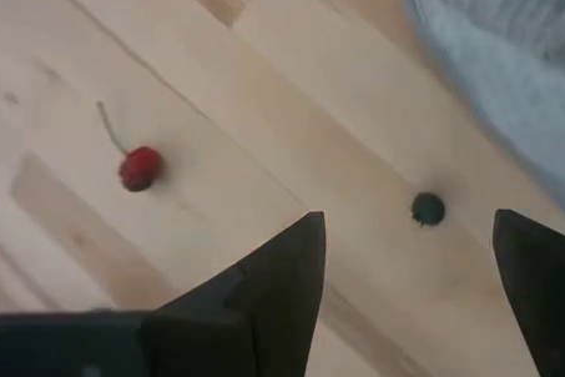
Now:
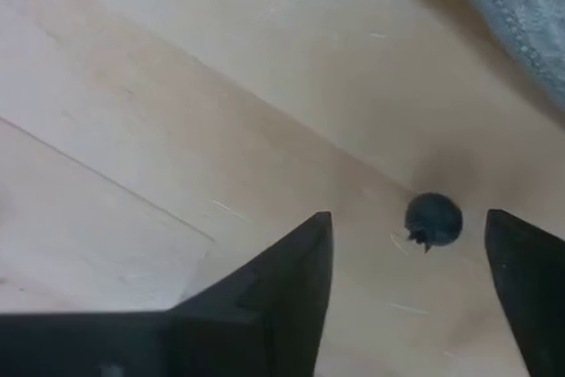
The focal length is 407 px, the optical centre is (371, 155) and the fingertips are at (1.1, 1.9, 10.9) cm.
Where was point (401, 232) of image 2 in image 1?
[406, 212]
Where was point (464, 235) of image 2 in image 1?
[446, 221]
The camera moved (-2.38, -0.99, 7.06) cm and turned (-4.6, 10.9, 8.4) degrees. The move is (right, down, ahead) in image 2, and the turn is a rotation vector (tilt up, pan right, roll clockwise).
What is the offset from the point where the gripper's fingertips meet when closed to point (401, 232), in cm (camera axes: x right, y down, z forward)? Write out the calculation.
Match in image 1: (406, 212)
Lens distortion: small
Without the rotation = (406, 212) rotated by (4.6, -10.9, -8.4) degrees = (334, 179)
Shift in x = 334 − 401 = -67 px
Pixels from centre = 334 − 371 = -37 px
Depth = (focal length × move right − pixels from centre × move ahead) ÷ shift = (407 × (-2.38) − (-37) × 7.06) ÷ (-67) = (-968.66 − (-261.22)) ÷ (-67) = -707.44 ÷ (-67) = 10.6 cm
Right of the camera = (x − centre x) × depth ÷ focal length = (401 − 371) × 10.6 ÷ 407 = 0.8 cm
Down from the camera = (y − centre y) × depth ÷ focal length = (232 − 155) × 10.6 ÷ 407 = 2.0 cm
Offset = (right, down, depth) − fingertips = (0.8, 2.0, 10.6) − (1.1, 1.9, 10.9) = (-0.3, 0.1, -0.3) cm
Between the fingers? yes
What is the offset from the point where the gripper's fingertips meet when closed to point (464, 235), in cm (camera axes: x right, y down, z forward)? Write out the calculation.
Match in image 1: (446, 221)
Lens distortion: small
Without the rotation = (446, 221) rotated by (4.6, -10.9, -8.4) degrees = (374, 181)
Shift in x = 374 − 464 = -90 px
Pixels from centre = 374 − 371 = 3 px
Depth = (focal length × move right − pixels from centre × move ahead) ÷ shift = (407 × (-2.38) − 3 × 7.06) ÷ (-90) = (-968.66 − 21.18) ÷ (-90) = -989.84 ÷ (-90) = 11.0 cm
Right of the camera = (x − centre x) × depth ÷ focal length = (464 − 371) × 11.0 ÷ 407 = 2.5 cm
Down from the camera = (y − centre y) × depth ÷ focal length = (235 − 155) × 11.0 ÷ 407 = 2.2 cm
Offset = (right, down, depth) − fingertips = (2.5, 2.2, 11.0) − (1.1, 1.9, 10.9) = (1.4, 0.3, 0.1) cm
Between the fingers? yes
